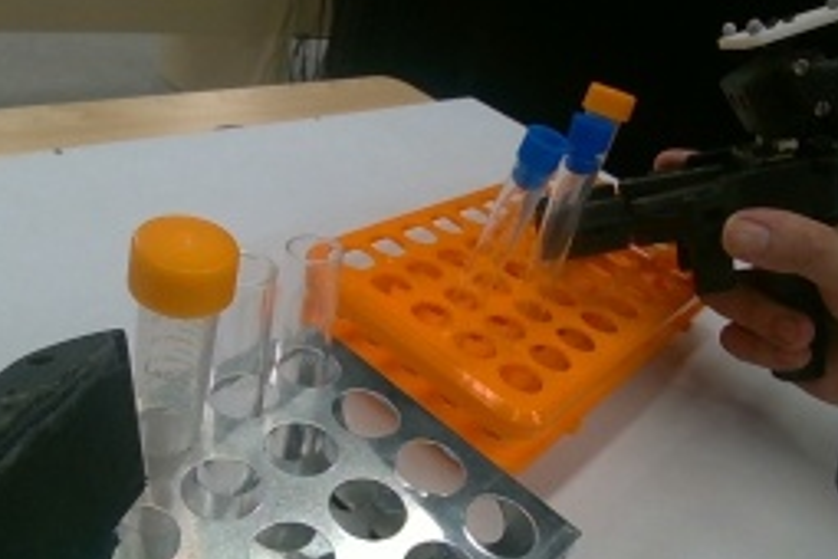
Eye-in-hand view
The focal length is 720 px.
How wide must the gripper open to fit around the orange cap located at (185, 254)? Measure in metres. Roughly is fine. Close to 0.02 metres.
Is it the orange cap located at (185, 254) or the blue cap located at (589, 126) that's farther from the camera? The more distant is the blue cap.
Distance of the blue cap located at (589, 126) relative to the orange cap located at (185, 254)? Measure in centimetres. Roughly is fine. Around 18 centimetres, point to point.
